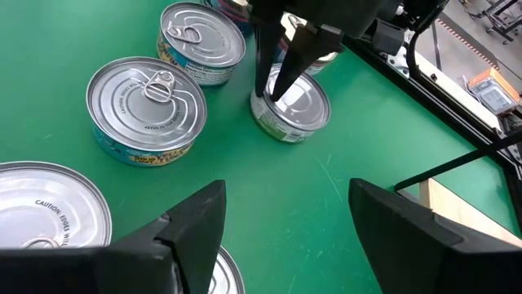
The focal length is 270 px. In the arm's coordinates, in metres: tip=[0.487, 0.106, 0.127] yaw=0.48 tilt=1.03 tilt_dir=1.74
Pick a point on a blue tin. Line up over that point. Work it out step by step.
Blue tin: pixel (147, 103)
Spot straight below the gripper: (201, 252)
Gap right in the image ≈ -0.065 m
Gap up in the image ≈ 0.096 m
Image right, in the arm's axes = (cos(yaw), sin(yaw)) = (cos(0.48), sin(0.48)) = (0.887, 0.462)
Image up, in the arm's axes = (-sin(yaw), cos(yaw)) = (-0.462, 0.887)
Move = gap right × image right + gap up × image up = -0.065 × (0.887, 0.462) + 0.096 × (-0.462, 0.887) = (-0.102, 0.055) m
New position = tip + move = (0.487, 0.106) + (-0.102, 0.055) = (0.385, 0.161) m
Length of the move = √((-0.102)² + 0.055²) = 0.116 m
Lined up before moving (within 0.02 m)? 0.116 ≥ 0.02, so no
